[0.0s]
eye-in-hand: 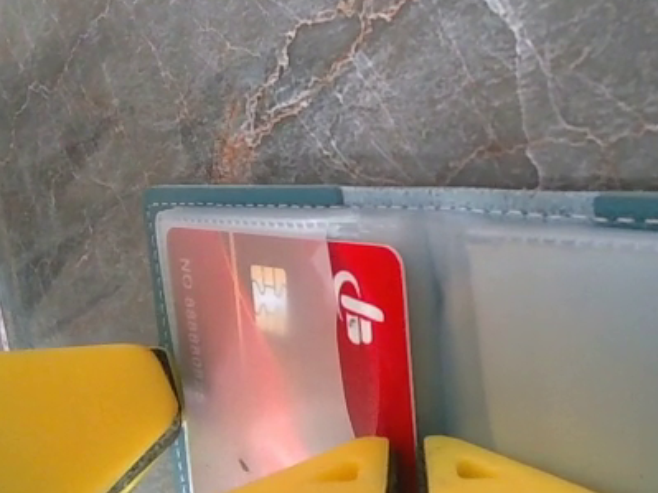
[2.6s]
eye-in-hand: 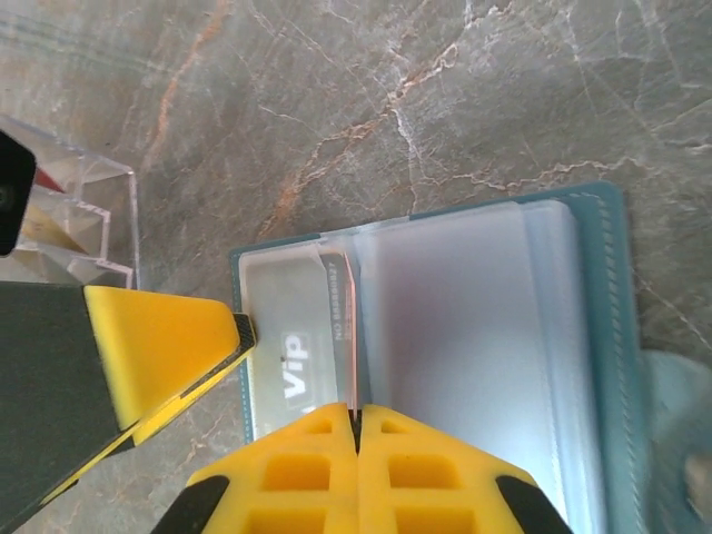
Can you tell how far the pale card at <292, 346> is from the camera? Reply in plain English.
About 171mm.

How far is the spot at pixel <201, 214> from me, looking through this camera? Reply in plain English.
The camera is 221mm from the spot at pixel <201, 214>.

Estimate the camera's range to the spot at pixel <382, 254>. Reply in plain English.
I'd estimate 142mm.

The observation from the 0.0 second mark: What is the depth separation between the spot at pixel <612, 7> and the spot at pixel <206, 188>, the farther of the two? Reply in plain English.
62mm more distance.

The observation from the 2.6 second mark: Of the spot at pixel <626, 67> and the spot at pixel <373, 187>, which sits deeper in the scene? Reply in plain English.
The spot at pixel <373, 187> is the more distant one.

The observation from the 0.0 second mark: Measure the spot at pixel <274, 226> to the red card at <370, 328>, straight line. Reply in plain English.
About 24mm.

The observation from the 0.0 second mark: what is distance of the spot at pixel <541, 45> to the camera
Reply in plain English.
74mm from the camera.

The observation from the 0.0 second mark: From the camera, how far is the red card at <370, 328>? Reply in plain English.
That's 90mm.

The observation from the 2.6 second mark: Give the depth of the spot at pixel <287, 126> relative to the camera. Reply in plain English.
Roughly 178mm from the viewpoint.

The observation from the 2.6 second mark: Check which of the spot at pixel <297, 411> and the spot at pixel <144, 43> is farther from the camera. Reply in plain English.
I think the spot at pixel <144, 43>.

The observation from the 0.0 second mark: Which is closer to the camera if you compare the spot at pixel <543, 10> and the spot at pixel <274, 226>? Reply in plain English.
The spot at pixel <543, 10>, it seems.

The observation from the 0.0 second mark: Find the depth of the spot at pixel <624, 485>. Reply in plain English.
Close to 73mm.

